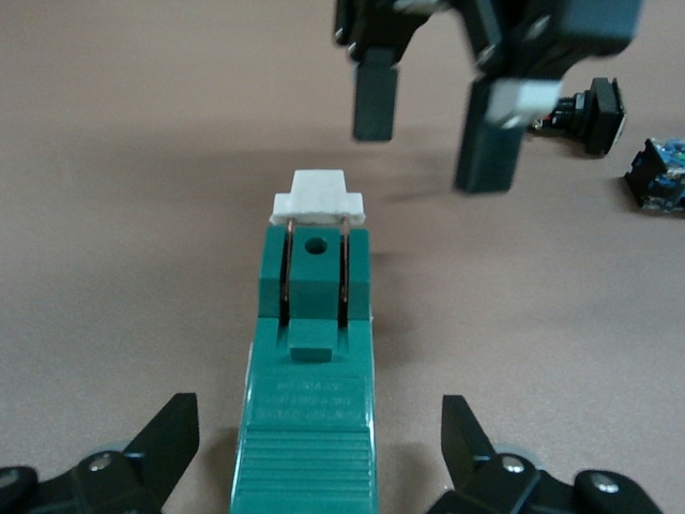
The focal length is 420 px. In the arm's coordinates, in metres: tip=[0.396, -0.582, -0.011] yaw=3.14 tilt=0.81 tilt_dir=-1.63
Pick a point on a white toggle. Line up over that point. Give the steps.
White toggle: pixel (317, 198)
Spot straight below the gripper: (319, 418)
Error right in the picture ≈ -0.003 m
Error up in the picture ≈ 0.072 m
Picture right, in the arm's axes = (cos(yaw), sin(yaw)) = (cos(3.14), sin(3.14)) = (-1.000, 0.002)
Picture up, in the arm's axes = (-sin(yaw), cos(yaw)) = (-0.002, -1.000)
Move = error right · picture right + error up · picture up = -0.003 · (-1.000, 0.002) + 0.072 · (-0.002, -1.000) = (0.003, -0.072) m
Goal = tip + move = (0.396, -0.582) + (0.003, -0.072) = (0.399, -0.654) m
Length of the move = √(0.003² + (-0.072)²) = 0.072 m
Lined up before the move (within 0.02 m)? 0.072 ≥ 0.02, so no
